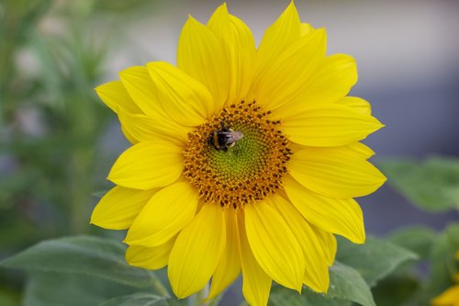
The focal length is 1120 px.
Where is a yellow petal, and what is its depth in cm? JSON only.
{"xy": [329, 125], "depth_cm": 46.8}
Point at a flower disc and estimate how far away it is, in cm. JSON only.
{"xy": [239, 159], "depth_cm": 50.3}
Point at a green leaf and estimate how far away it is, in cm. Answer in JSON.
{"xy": [373, 258], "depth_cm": 52.1}
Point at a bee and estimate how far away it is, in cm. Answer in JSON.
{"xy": [224, 138], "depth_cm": 48.4}
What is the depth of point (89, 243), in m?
0.52
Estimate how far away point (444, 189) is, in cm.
64.0
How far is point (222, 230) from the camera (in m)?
0.47
